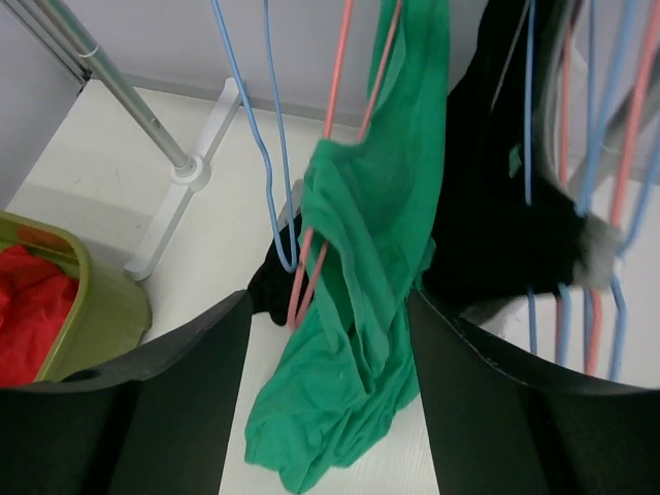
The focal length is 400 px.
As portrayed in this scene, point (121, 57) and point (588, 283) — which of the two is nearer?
point (588, 283)

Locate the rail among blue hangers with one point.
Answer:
(258, 139)

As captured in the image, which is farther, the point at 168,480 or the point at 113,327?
the point at 113,327

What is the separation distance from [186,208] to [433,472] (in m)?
0.500

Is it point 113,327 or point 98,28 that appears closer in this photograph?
point 113,327

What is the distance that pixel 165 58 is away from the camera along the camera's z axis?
2.248ft

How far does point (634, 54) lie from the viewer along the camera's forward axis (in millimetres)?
418

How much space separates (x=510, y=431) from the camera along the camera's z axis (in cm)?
6.4

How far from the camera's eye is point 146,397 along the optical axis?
0.068 m

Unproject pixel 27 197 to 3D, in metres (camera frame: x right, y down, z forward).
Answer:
(-0.520, -0.095, 0.682)

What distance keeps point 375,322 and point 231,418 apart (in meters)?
0.257

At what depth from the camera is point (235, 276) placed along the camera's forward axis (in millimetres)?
574

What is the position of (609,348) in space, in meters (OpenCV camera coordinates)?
(0.333, 0.114, 0.476)

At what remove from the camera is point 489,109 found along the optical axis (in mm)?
354

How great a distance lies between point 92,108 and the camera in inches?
28.94

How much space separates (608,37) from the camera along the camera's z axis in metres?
0.410

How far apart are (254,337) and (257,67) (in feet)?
1.368

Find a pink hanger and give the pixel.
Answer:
(330,124)
